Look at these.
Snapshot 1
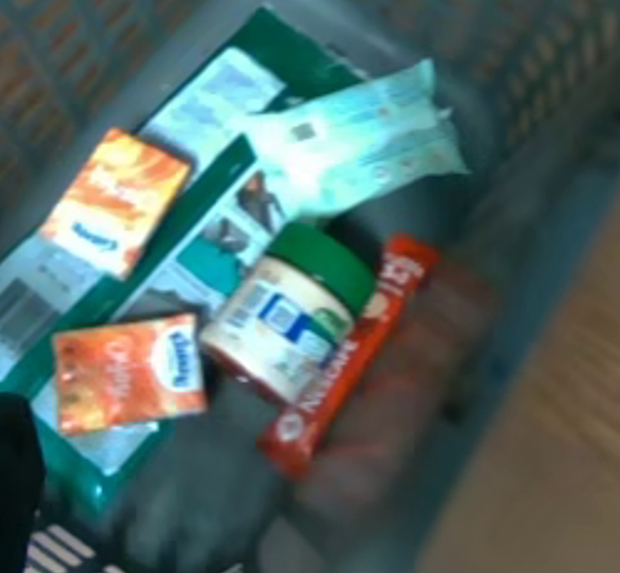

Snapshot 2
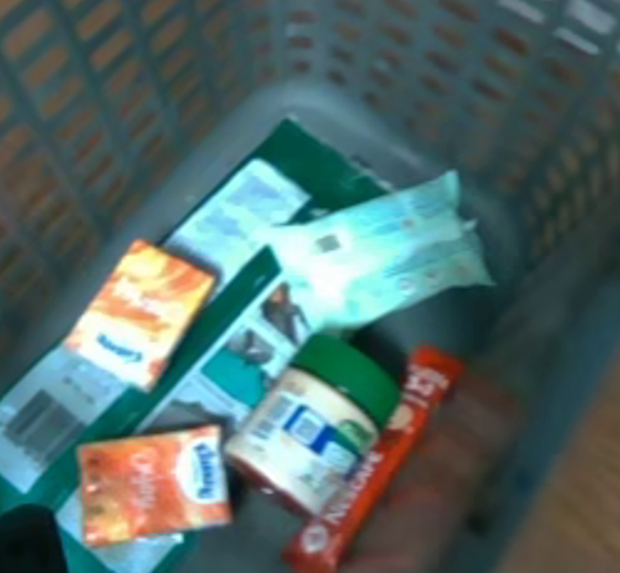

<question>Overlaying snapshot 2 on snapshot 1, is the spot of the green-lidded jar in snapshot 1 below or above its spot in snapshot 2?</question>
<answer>above</answer>
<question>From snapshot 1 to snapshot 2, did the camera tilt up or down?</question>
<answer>up</answer>
